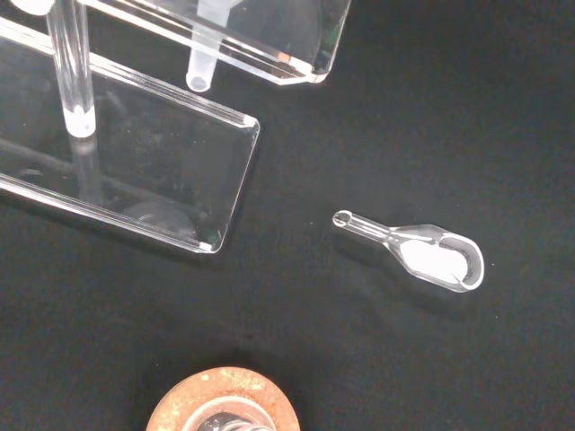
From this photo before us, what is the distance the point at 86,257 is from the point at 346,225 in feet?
0.524

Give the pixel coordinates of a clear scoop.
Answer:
(423, 255)

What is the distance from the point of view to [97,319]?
301mm

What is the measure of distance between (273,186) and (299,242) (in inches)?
1.60

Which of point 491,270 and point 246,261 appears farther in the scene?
point 491,270

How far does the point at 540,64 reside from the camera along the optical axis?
454mm

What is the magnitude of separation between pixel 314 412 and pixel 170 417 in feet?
0.280

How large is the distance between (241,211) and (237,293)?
0.169 feet

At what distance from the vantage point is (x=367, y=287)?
1.156 ft

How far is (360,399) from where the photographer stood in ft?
1.083

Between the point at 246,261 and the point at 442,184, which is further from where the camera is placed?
the point at 442,184

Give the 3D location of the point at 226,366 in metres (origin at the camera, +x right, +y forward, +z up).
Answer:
(-0.036, 0.314, -0.086)

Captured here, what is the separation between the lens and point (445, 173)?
0.395 m

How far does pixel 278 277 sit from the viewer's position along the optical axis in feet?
1.106

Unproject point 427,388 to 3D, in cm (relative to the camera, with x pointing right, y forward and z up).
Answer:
(8.5, 34.4, -10.7)

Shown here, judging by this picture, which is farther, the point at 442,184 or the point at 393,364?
the point at 442,184

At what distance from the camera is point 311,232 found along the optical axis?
352mm

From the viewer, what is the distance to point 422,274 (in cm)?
36.4
